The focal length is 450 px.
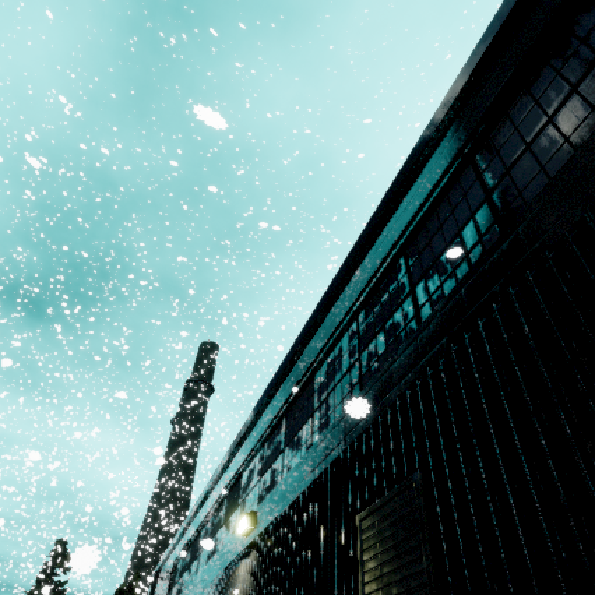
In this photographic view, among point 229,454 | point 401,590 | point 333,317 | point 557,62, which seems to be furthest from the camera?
point 229,454

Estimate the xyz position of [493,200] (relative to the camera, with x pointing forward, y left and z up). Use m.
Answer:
(3.91, -1.71, 0.83)

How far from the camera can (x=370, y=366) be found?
5.14m

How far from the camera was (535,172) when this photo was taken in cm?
349

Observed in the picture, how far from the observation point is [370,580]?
11.2ft

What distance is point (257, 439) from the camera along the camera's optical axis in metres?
8.58

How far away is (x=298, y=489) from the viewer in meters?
5.64

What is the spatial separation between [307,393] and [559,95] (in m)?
5.01

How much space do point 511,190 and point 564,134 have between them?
0.53 m

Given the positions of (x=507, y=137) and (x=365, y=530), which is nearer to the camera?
(x=365, y=530)

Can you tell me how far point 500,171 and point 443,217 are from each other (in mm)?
814

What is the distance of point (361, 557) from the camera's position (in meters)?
3.62

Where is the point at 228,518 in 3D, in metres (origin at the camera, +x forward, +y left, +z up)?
(9.43, 1.50, -4.86)

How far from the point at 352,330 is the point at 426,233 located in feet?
5.76

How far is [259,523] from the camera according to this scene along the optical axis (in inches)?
266

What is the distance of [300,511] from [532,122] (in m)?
4.77

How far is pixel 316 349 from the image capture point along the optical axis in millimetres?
6844

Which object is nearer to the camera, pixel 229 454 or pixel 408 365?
pixel 408 365

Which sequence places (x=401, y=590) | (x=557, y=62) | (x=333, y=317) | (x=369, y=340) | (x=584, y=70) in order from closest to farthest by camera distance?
(x=401, y=590)
(x=584, y=70)
(x=557, y=62)
(x=369, y=340)
(x=333, y=317)

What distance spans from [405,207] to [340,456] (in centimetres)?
297

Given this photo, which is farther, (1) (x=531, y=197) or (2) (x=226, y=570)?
(2) (x=226, y=570)

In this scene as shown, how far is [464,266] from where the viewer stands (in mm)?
3991

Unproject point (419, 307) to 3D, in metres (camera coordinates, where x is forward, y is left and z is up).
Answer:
(4.51, -1.25, -0.12)
